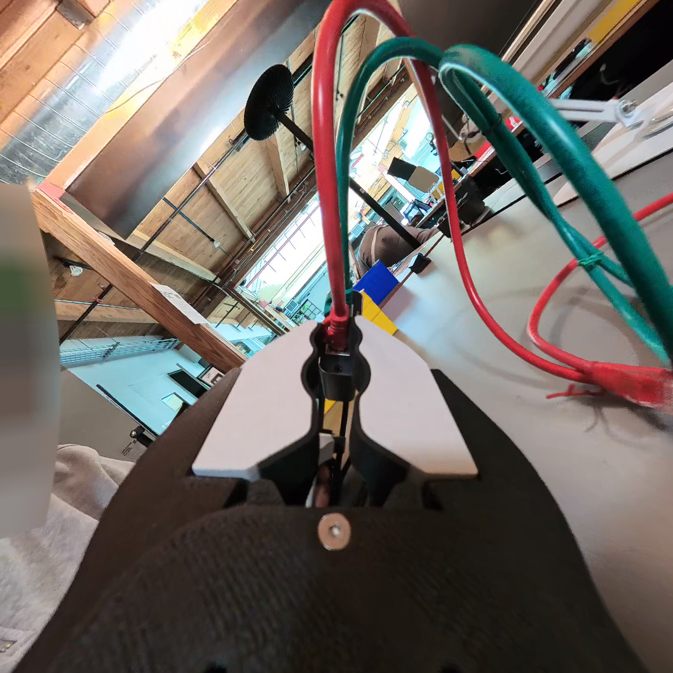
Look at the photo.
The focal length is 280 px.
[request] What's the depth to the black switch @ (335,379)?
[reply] Roughly 143 mm.
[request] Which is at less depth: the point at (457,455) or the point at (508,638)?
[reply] The point at (508,638).
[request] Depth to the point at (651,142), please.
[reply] Roughly 261 mm.
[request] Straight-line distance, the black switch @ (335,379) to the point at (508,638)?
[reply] Roughly 108 mm.
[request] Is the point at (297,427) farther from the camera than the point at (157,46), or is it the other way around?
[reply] The point at (157,46).
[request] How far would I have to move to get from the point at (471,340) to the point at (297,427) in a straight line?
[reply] Roughly 255 mm.
